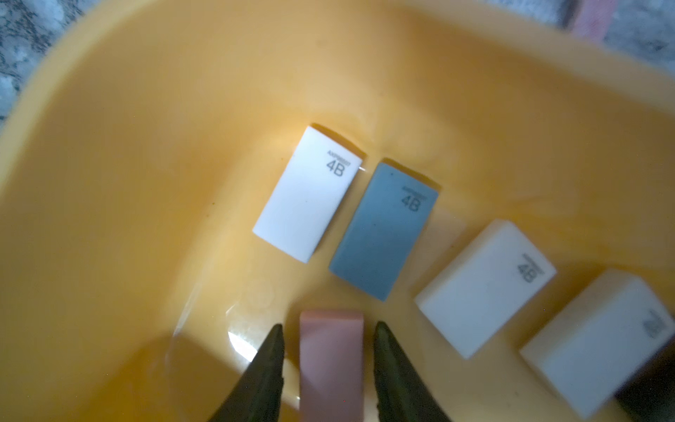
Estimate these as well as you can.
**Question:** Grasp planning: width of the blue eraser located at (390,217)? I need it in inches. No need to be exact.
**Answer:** 1 in.

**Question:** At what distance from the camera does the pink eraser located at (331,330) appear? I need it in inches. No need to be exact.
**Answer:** 4 in.

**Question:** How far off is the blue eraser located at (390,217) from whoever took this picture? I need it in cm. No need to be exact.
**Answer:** 9 cm.

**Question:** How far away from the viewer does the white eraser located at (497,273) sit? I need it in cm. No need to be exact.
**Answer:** 8 cm.

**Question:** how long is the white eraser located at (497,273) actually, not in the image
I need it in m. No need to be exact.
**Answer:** 0.04 m.

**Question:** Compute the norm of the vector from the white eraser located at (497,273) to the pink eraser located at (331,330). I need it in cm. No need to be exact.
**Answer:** 6 cm.

